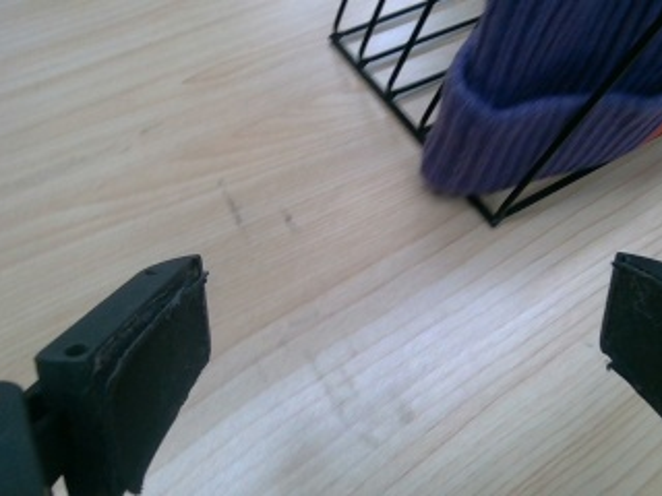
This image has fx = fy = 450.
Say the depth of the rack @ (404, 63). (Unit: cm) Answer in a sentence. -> The estimated depth of the rack @ (404, 63) from the camera is 24.0 cm.
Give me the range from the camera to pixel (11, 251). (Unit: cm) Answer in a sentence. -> In this image, the depth of pixel (11, 251) is roughly 21.5 cm.
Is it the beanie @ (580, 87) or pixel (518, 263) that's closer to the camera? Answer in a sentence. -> Checking the beanie @ (580, 87) against pixel (518, 263), the one with less depth is the beanie @ (580, 87).
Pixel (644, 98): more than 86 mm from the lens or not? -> Yes
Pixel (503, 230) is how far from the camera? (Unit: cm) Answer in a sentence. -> Pixel (503, 230) has a depth from the camera of 20.5 cm.
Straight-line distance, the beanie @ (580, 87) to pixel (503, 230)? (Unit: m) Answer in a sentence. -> From the beanie @ (580, 87) to pixel (503, 230) it is 0.068 m.
